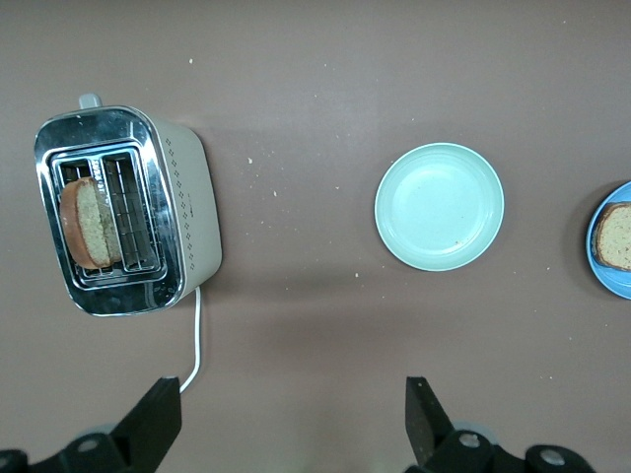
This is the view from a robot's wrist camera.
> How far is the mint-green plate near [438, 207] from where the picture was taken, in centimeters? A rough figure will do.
60 cm.
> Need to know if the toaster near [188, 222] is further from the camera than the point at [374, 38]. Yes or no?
No.
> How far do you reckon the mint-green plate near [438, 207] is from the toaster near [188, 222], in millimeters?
374 mm.
